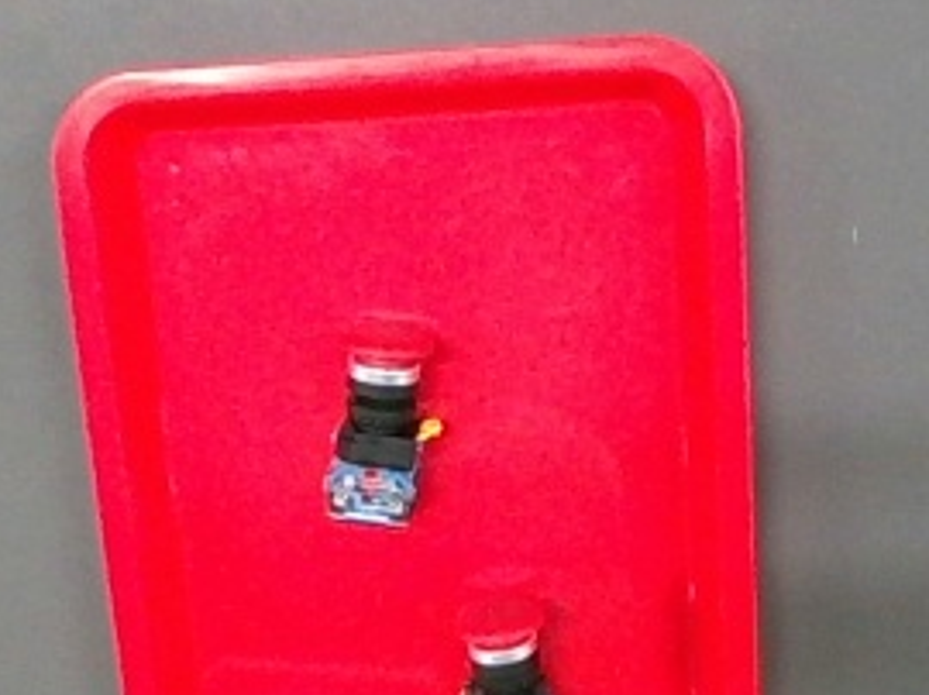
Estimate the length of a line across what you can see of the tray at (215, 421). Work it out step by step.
Real size ~ 26.8 cm
Edge pixels: (95, 477), (750, 433)
Size in the image = sqrt((750 - 95)**2 + (477 - 433)**2) = 656 px
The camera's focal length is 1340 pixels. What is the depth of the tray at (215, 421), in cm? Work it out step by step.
Distance = focal length * real size / size in the image = 1340 * 26.8 / 656 = 54.7 cm
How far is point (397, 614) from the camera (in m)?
0.576
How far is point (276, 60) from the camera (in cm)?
53.1
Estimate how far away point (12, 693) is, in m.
0.589
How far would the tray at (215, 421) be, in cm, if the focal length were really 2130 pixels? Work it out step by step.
Distance = focal length * real size / size in the image = 2130 * 26.8 / 656 = 87.0 cm
